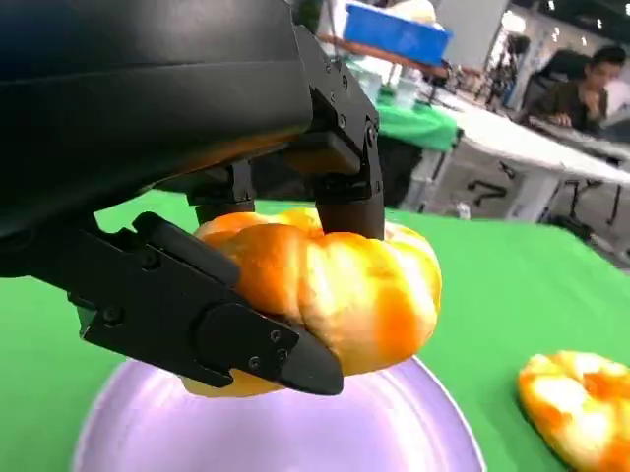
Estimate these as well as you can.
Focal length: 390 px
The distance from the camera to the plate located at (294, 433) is 21.4 centimetres.
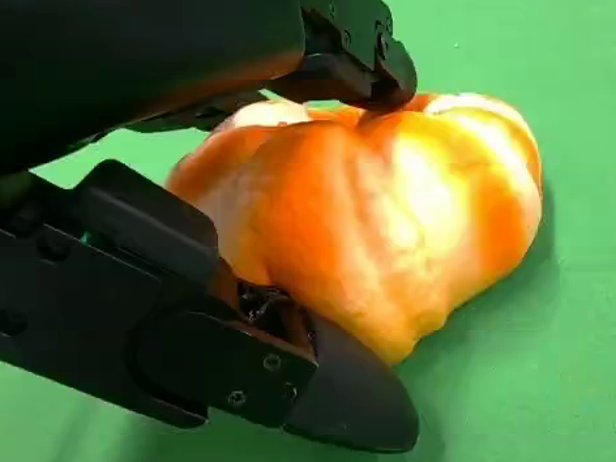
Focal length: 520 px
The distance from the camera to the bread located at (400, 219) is 11.4 centimetres.
